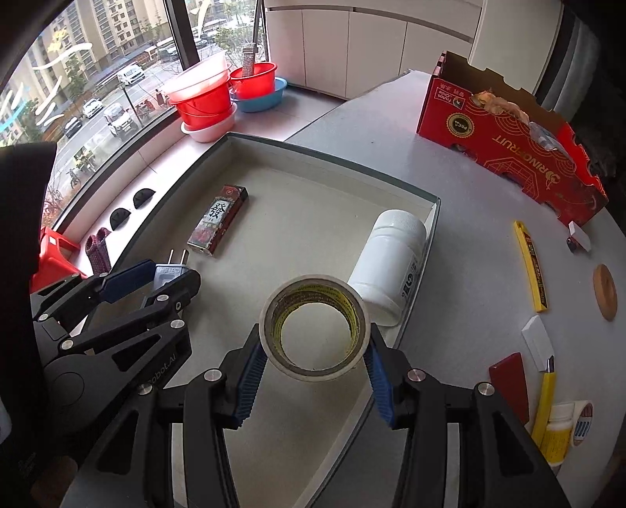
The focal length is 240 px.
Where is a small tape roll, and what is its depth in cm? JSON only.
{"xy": [303, 290], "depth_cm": 11.4}
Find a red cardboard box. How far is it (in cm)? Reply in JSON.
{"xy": [499, 142], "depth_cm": 19.1}
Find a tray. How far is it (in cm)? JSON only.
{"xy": [307, 217], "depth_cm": 19.3}
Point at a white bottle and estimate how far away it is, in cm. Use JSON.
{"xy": [383, 276], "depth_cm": 13.3}
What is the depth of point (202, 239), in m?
0.17
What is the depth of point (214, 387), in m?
0.07
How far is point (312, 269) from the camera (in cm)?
17.5
